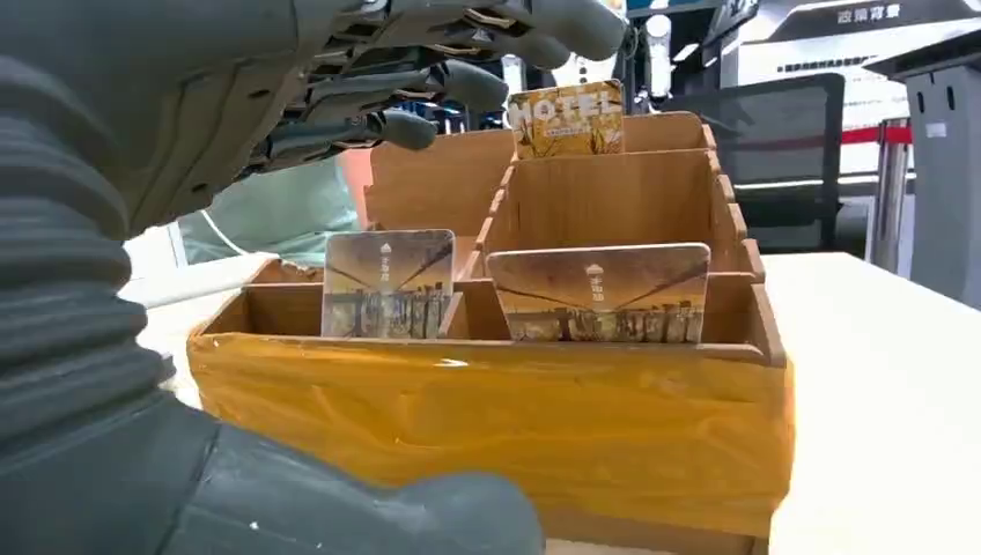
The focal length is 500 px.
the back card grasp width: 3.5 cm
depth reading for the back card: 25.4 cm
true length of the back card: 5.7 cm
